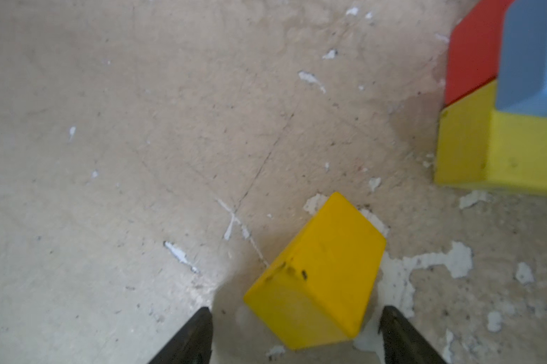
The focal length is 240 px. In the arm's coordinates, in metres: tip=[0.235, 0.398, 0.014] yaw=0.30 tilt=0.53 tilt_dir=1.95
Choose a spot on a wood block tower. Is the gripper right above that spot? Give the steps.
Wood block tower: pixel (540, 151)
Going straight down, the gripper lands at: (292, 321)
Gap right in the picture ≈ 0.073 m
Gap up in the picture ≈ 0.059 m
Picture right, in the arm's axes = (cos(yaw), sin(yaw)) = (cos(0.30), sin(0.30)) = (0.955, 0.296)
Picture up, in the arm's axes = (-sin(yaw), cos(yaw)) = (-0.296, 0.955)
Move = gap right × picture right + gap up × picture up = 0.073 × (0.955, 0.296) + 0.059 × (-0.296, 0.955) = (0.052, 0.078) m
Target = tip + move = (0.235, 0.398) + (0.052, 0.078) = (0.287, 0.476) m
Distance to move = √(0.052² + 0.078²) = 0.094 m
Lined up (within 0.02 m)? 0.094 ≥ 0.02, so no
